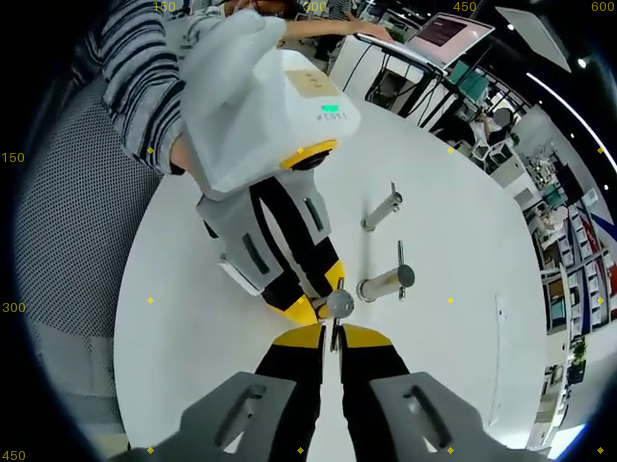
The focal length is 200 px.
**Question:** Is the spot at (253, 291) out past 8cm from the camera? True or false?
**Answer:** true

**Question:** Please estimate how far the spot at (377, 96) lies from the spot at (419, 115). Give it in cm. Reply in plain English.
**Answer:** Estimated: 65.0cm.

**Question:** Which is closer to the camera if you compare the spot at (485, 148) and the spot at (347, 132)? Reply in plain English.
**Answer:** The spot at (347, 132).

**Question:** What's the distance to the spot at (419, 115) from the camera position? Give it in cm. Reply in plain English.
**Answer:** It's 151.1cm away.

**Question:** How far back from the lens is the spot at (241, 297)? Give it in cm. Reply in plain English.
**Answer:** I'd say 16.5cm.

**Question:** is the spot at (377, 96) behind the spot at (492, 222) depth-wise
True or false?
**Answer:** true

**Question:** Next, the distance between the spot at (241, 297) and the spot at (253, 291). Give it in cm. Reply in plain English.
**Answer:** Around 6.1cm.

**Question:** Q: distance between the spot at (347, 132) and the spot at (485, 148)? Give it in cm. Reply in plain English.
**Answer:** They're about 262.0cm apart.

